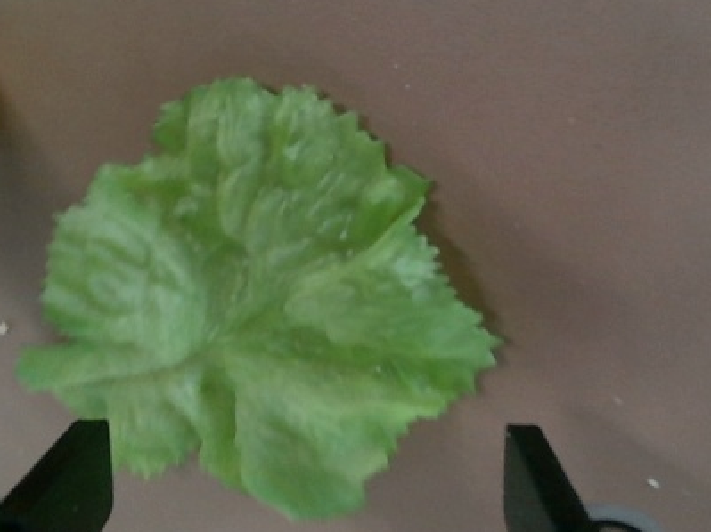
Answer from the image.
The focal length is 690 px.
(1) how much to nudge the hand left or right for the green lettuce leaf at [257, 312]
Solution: left 1.7cm
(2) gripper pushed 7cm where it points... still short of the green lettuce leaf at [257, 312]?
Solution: no
